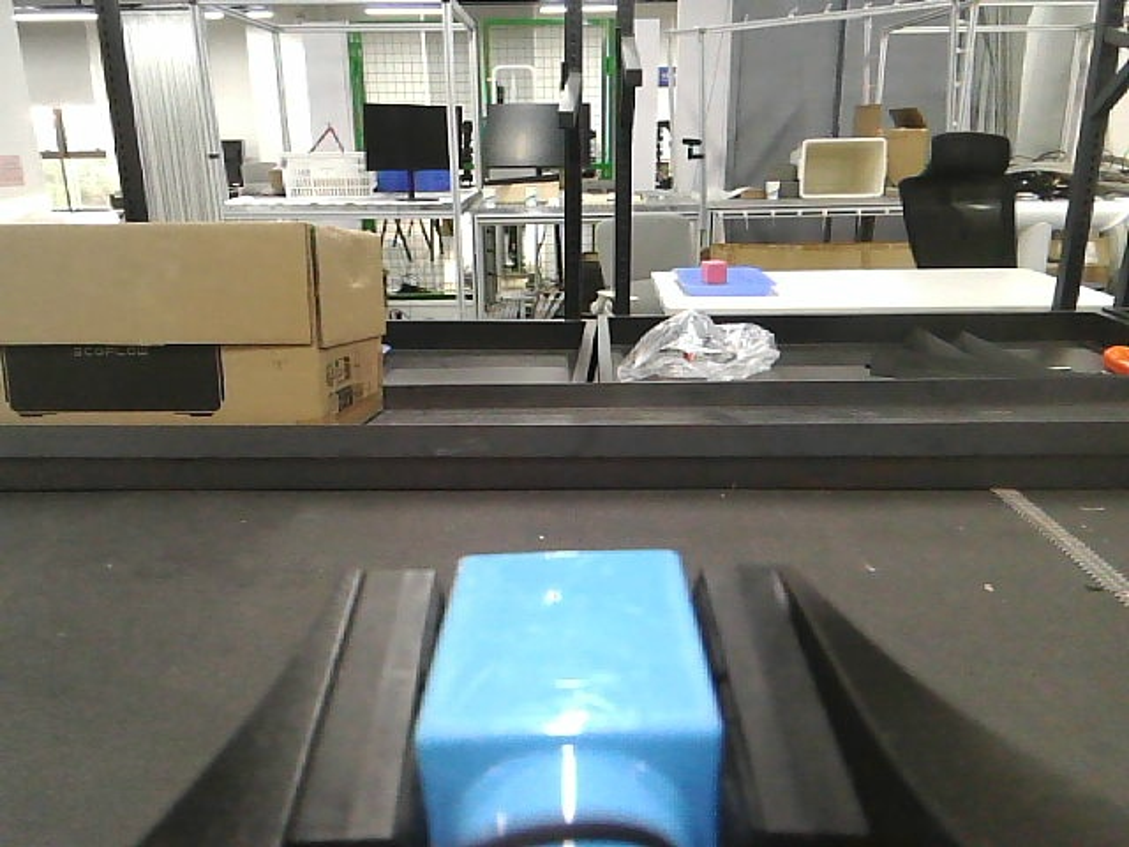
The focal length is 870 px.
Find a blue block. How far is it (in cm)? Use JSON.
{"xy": [570, 710], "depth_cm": 8.1}
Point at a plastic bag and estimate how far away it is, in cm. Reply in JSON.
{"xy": [688, 344], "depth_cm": 162.9}
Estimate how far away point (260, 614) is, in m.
0.718
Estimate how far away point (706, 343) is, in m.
1.626
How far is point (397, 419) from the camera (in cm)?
111.4
